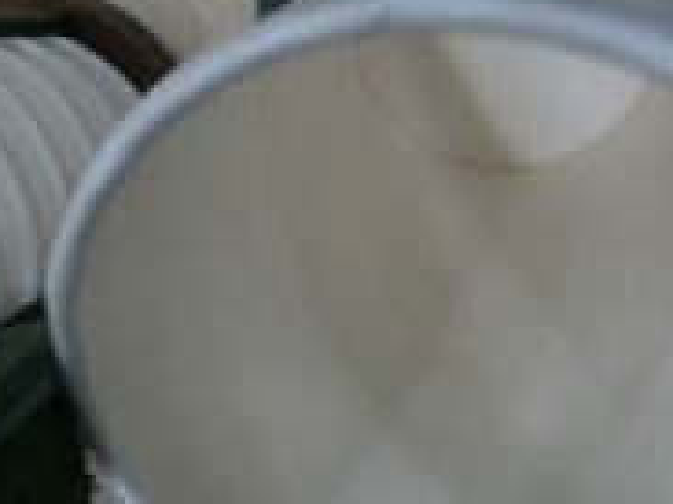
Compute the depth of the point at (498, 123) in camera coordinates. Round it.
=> About 0.17 metres.
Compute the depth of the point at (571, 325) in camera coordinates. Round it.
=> About 0.12 metres.
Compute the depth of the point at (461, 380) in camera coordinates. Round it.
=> About 0.12 metres.
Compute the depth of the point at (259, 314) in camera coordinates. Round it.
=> About 0.11 metres.
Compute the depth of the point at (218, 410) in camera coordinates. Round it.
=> About 0.10 metres.
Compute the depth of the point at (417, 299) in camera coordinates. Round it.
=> About 0.14 metres.
